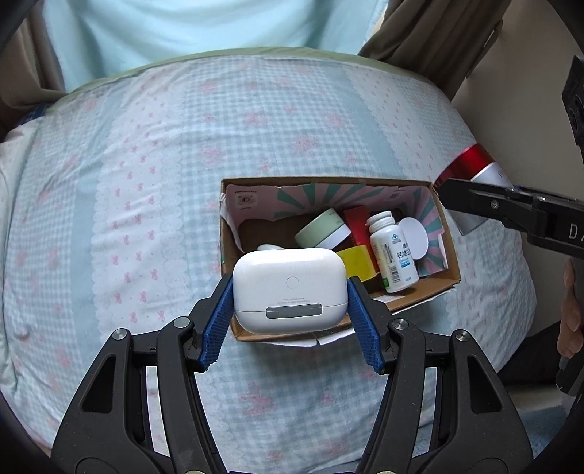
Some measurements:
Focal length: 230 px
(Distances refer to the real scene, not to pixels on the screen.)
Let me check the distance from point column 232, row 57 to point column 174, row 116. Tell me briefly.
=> Straight line: 260 mm.
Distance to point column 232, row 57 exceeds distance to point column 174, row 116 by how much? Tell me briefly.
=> About 91 mm further away.
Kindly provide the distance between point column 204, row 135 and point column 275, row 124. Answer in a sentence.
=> I'd say 137 mm.
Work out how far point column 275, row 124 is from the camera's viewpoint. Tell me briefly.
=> 407 mm or so.
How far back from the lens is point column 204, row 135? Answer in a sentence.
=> It's about 372 mm away.
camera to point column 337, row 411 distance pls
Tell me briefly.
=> Maybe 243 mm.
